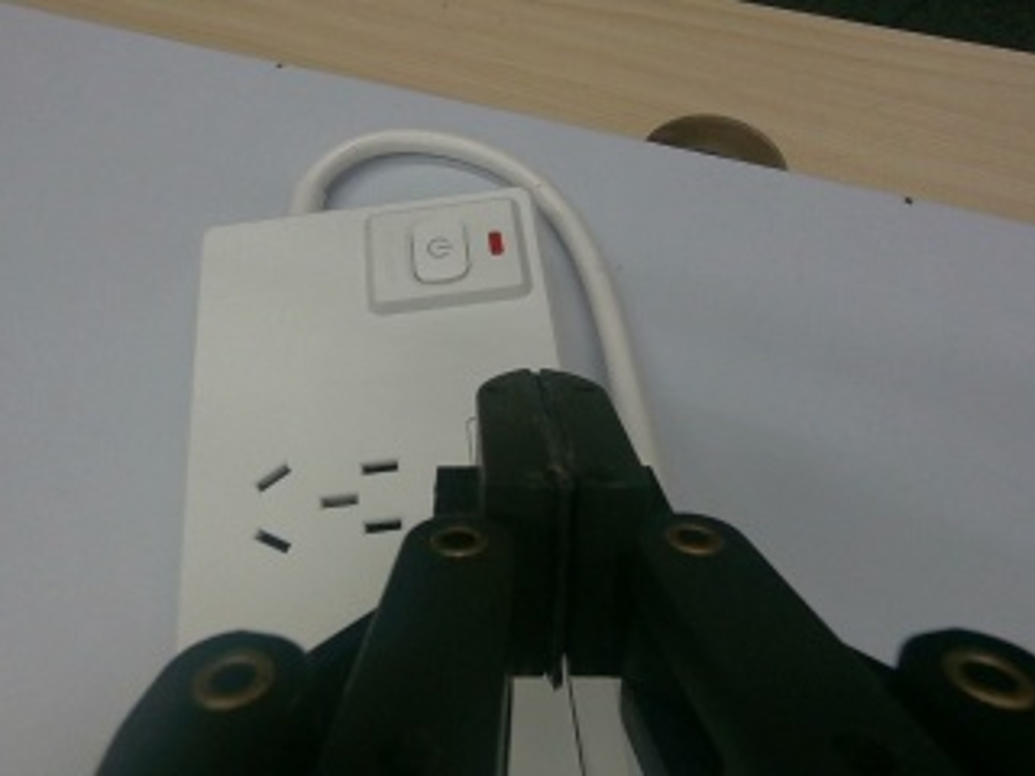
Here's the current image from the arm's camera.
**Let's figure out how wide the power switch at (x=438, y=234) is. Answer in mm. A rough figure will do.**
13 mm

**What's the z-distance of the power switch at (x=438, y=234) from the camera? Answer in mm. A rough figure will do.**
171 mm

